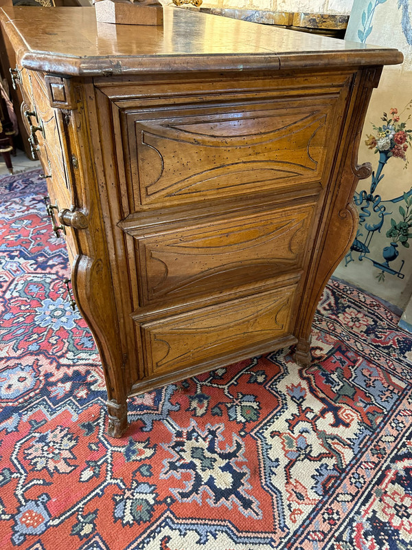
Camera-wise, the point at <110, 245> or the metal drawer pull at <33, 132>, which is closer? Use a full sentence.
Checking the point at <110, 245> against the metal drawer pull at <33, 132>, the one with less depth is the point at <110, 245>.
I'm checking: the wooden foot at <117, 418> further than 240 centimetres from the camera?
No.
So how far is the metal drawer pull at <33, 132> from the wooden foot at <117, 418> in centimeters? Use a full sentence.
distance from the metal drawer pull at <33, 132> to the wooden foot at <117, 418> is roughly 67.7 centimetres
